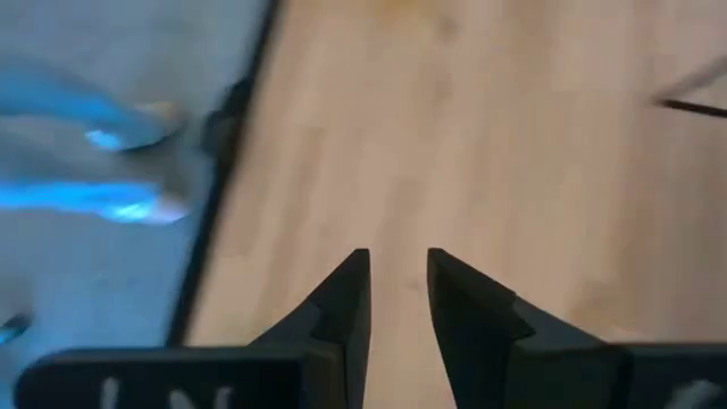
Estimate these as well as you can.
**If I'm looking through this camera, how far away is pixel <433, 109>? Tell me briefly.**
468 millimetres or so.

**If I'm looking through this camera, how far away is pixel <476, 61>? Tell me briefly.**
481 millimetres or so.

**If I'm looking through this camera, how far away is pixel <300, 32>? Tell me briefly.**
482 millimetres or so.

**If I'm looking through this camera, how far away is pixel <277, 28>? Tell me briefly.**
482 millimetres or so.

